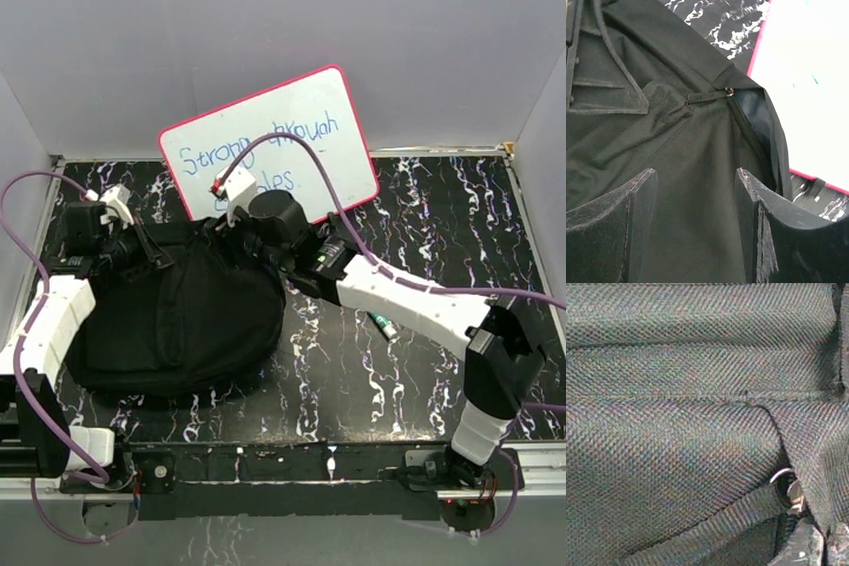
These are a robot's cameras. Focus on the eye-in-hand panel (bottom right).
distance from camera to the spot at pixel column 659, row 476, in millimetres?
About 138 mm
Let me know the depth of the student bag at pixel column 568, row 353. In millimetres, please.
About 147 mm
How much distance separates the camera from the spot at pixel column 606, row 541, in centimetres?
About 14.3 cm
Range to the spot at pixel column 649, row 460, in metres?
About 0.137 m
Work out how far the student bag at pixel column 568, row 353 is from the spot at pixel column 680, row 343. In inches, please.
About 1.1 in
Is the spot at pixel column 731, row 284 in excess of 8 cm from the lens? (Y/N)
Y
